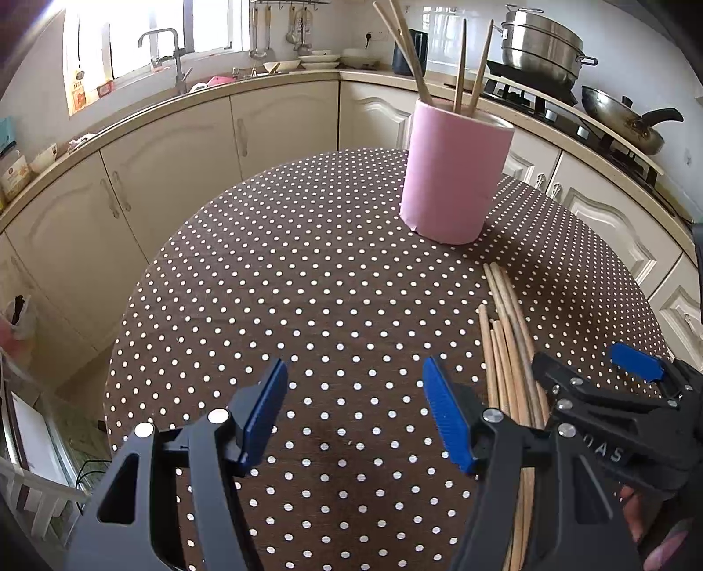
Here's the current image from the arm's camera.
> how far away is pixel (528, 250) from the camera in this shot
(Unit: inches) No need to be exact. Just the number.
9
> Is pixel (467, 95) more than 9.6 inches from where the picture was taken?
Yes.
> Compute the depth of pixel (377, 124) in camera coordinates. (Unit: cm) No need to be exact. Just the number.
84
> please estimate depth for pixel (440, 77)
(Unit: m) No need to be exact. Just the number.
1.00
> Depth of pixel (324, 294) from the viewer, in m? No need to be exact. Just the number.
0.18
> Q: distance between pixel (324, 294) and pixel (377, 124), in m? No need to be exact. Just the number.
0.90
